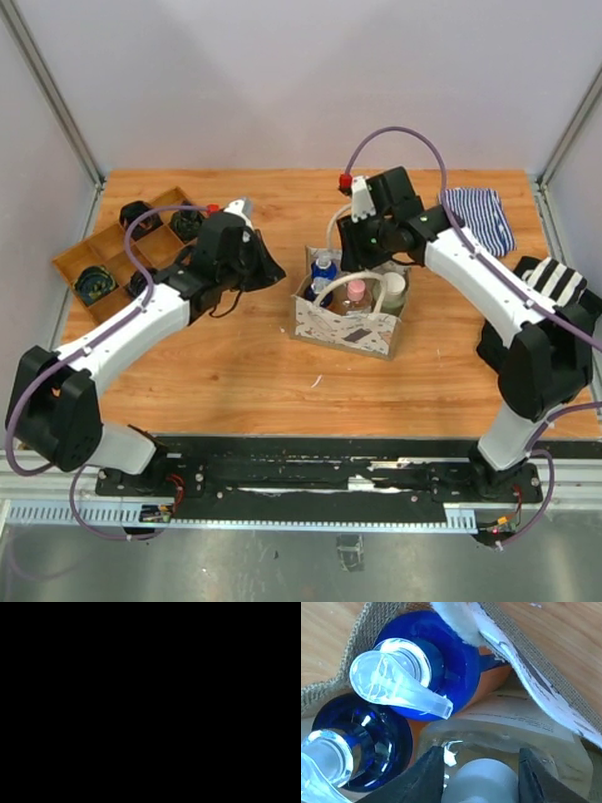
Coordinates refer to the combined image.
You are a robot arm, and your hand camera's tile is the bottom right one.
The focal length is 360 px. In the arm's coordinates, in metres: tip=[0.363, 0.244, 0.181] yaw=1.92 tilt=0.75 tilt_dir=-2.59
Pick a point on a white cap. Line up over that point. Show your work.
White cap: at (479, 800)
Where the gripper would land: (480, 757)
Offset right in the image ≈ 0.005 m
Offset up in the image ≈ -0.008 m
Image right, in the arm's axes = (cos(yaw), sin(yaw)) = (cos(1.92), sin(1.92)) = (-0.342, 0.940)
Image up, in the arm's axes = (-sin(yaw), cos(yaw)) = (-0.940, -0.342)
Move = offset right * image right + offset up * image up = 0.005 * (-0.342, 0.940) + (-0.008) * (-0.940, -0.342) = (0.006, 0.007) m
Target = tip + move = (0.363, 0.244) + (0.006, 0.007) = (0.369, 0.251) m
Length of the move = sqrt(0.006^2 + 0.007^2) = 0.009 m
Lined up before moving (within 0.02 m)? 0.009 < 0.02, so yes
